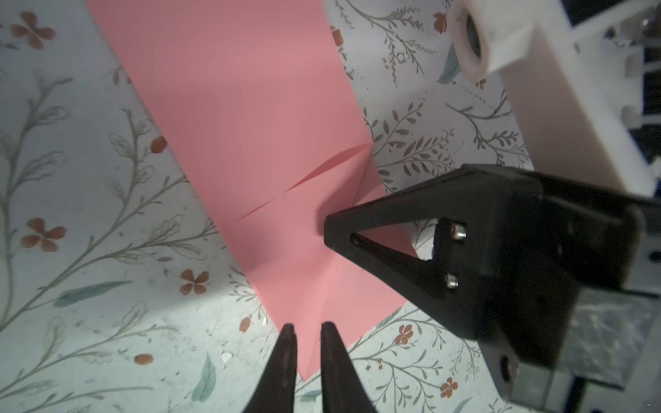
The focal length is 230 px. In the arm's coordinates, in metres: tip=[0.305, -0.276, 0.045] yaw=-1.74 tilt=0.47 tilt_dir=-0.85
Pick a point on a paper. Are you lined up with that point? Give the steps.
Paper: pixel (250, 107)
Going straight down, the gripper lands at: (286, 289)
Gap right in the image ≈ -0.017 m
Gap up in the image ≈ 0.093 m
Image right, in the arm's axes = (cos(yaw), sin(yaw)) = (cos(-1.74), sin(-1.74)) = (-0.168, -0.986)
Image up, in the arm's axes = (-sin(yaw), cos(yaw)) = (0.986, -0.168)
Move = gap right × image right + gap up × image up = -0.017 × (-0.168, -0.986) + 0.093 × (0.986, -0.168) = (0.095, 0.001) m
Goal = tip + move = (0.305, -0.276) + (0.095, 0.001) = (0.400, -0.275) m
Length of the move = √(0.095² + 0.001²) = 0.095 m
Lined up (within 0.02 m)? 0.095 ≥ 0.02, so no
